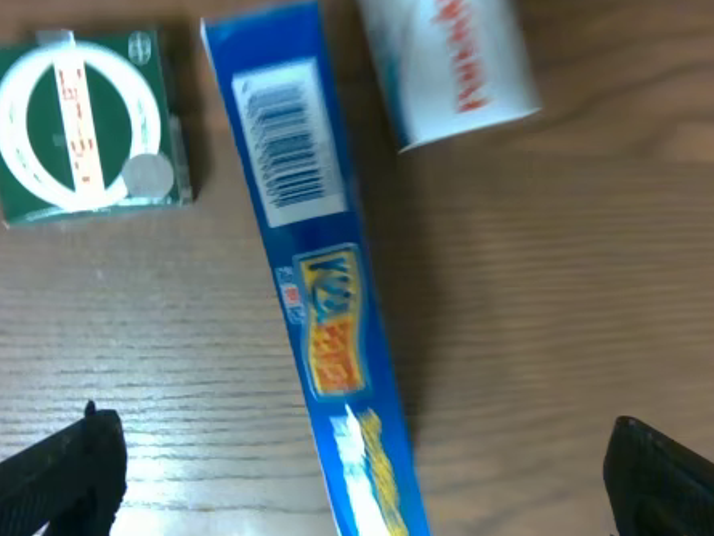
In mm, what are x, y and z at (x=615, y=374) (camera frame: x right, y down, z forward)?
(120, 50, 239)

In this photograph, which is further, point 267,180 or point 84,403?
point 84,403

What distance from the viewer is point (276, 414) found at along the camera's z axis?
0.225 metres

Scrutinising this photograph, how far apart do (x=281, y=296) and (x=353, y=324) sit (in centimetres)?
1.8

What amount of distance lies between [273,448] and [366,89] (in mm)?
158

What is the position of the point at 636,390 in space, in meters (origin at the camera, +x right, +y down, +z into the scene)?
(0.131, 0.058, 0.241)

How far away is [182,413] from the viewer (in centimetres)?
22.1

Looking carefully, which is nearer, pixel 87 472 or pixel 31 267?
pixel 87 472

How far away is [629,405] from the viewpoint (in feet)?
0.792

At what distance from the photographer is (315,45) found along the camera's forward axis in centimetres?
11.7

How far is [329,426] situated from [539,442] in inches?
6.05

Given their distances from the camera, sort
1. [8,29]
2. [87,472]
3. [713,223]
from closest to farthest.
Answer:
[87,472] < [8,29] < [713,223]

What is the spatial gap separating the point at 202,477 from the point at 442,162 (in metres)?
0.170

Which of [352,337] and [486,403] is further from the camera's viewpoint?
[486,403]

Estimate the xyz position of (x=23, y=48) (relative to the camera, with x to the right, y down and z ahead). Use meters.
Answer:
(-0.115, -0.076, 0.179)

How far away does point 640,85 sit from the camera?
22.7cm

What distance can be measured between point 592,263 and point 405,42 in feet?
0.419

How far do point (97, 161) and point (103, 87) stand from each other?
0.085ft

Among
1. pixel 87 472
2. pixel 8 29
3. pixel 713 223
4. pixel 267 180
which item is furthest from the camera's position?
pixel 713 223

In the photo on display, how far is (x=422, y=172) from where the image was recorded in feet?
0.725

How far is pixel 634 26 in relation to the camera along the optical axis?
0.224 metres

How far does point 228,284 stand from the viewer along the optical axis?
0.715 feet

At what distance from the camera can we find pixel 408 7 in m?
0.185
